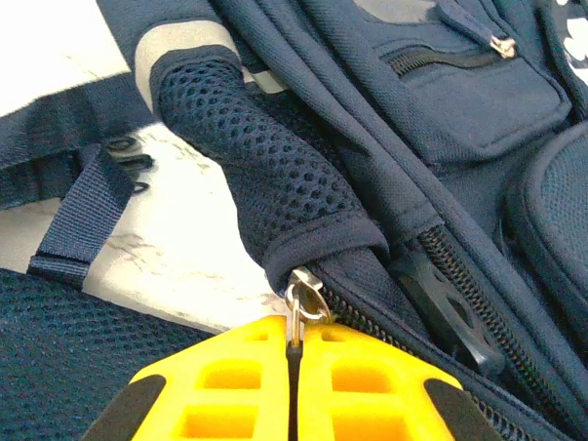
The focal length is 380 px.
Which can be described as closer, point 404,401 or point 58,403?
point 404,401

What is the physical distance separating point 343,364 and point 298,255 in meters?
0.022

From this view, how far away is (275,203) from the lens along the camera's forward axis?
84mm

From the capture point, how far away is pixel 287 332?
0.268ft

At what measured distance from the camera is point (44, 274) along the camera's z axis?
11.3cm

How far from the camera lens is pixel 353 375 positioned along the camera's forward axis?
72mm

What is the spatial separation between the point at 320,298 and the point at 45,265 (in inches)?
3.45

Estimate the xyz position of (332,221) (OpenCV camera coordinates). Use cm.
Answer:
(0.8, 0.0, 8.0)

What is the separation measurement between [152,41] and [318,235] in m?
0.066

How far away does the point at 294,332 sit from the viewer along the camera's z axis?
82 millimetres

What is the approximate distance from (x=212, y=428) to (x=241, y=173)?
52 millimetres

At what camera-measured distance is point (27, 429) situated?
96 mm

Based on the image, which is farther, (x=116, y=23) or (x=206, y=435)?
(x=116, y=23)

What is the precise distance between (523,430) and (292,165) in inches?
2.77

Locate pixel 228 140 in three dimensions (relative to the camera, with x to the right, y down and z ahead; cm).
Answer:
(-1.5, -1.8, 8.6)

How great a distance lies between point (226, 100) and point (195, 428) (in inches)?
2.65

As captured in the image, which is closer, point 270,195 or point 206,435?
point 206,435

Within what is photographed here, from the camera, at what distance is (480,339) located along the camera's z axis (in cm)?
8.3

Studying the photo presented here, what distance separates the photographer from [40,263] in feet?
0.367

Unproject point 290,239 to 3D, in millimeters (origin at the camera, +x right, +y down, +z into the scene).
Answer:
(-1, 4, 80)

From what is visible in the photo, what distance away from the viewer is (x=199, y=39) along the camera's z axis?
0.096 metres
